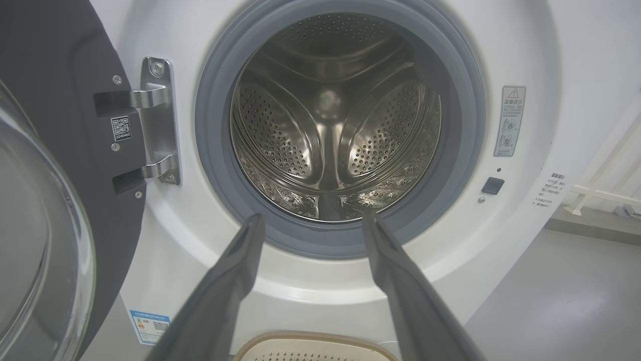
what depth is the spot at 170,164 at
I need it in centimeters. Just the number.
27.3

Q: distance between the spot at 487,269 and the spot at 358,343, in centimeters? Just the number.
24.2

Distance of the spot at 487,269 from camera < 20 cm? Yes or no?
no

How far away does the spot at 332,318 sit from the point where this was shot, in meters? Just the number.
0.405

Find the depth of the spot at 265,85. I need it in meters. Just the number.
0.529

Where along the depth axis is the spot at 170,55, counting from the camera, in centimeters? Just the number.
22.6

